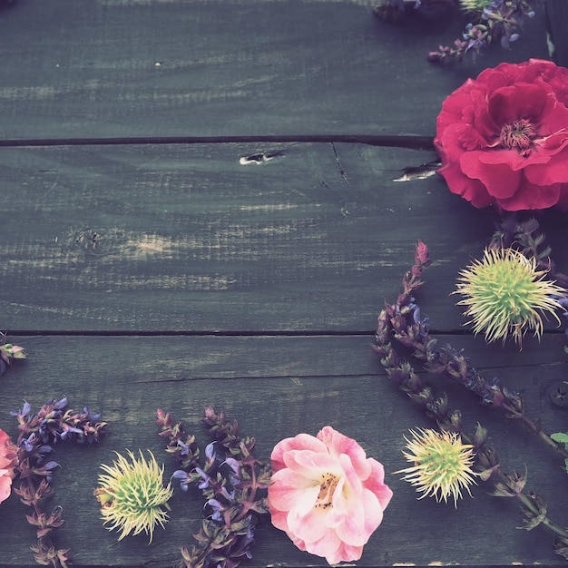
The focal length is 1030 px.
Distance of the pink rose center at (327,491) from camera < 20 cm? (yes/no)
no
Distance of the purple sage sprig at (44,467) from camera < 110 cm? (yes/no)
yes
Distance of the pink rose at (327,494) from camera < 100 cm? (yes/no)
yes
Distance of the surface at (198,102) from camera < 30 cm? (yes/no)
no
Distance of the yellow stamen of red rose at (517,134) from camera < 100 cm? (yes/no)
yes
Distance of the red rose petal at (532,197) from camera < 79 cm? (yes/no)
yes
